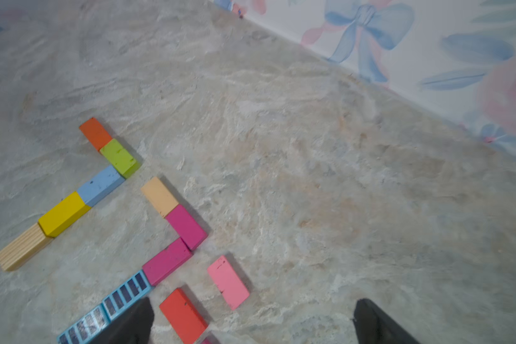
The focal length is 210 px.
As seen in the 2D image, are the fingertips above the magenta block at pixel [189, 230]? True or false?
False.

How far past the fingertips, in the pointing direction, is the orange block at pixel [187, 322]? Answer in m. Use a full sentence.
In the pointing direction, the distance still to close between the jaws and the orange block at pixel [187, 322] is 0.107 metres.

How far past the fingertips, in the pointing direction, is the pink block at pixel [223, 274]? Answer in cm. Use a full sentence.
In the pointing direction, the distance still to close between the jaws and the pink block at pixel [223, 274] is 14.7 centimetres.

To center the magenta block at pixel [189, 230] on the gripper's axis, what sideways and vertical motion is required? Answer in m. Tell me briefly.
Move 0.100 metres left and 0.097 metres down.

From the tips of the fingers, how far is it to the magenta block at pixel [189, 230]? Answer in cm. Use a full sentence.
From the fingertips, the distance to the magenta block at pixel [189, 230] comes to 23.2 centimetres.

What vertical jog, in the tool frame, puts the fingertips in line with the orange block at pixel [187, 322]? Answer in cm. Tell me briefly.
Shift 17.1 centimetres down.

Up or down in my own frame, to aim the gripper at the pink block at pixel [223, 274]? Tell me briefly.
Move the gripper down.

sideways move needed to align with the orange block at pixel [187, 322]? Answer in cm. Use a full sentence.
Compared with the fingertips, the orange block at pixel [187, 322] sits off to the side by 9.0 centimetres left.

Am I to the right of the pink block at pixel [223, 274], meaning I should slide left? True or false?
true

